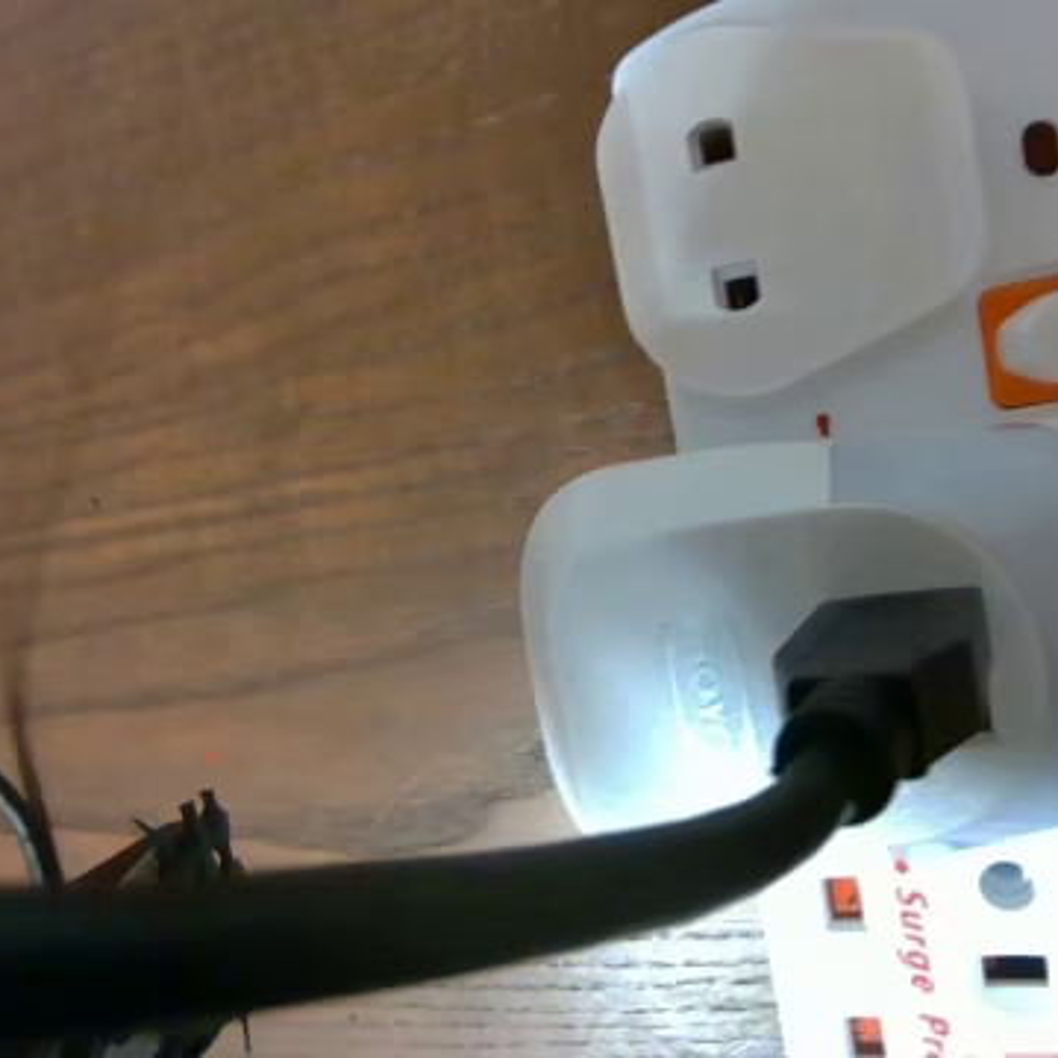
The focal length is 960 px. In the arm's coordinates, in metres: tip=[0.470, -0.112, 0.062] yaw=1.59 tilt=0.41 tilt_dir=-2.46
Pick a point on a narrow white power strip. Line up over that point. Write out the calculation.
Narrow white power strip: pixel (874, 157)
Going straight down, the gripper lands at: (695, 821)
Error right in the picture ≈ 0.015 m
Error up in the picture ≈ 0.078 m
Picture right, in the arm's axes = (cos(yaw), sin(yaw)) = (cos(1.59), sin(1.59)) = (-0.019, 1.000)
Picture up, in the arm's axes = (-sin(yaw), cos(yaw)) = (-1.000, -0.019)
Move = error right × picture right + error up × picture up = 0.015 × (-0.019, 1.000) + 0.078 × (-1.000, -0.019) = (-0.078, 0.014) m
Goal = tip + move = (0.470, -0.112) + (-0.078, 0.014) = (0.392, -0.098) m
Distance to move = √((-0.078)² + 0.014²) = 0.079 m
Lined up before the move (within 0.02 m)? 0.079 ≥ 0.02, so no
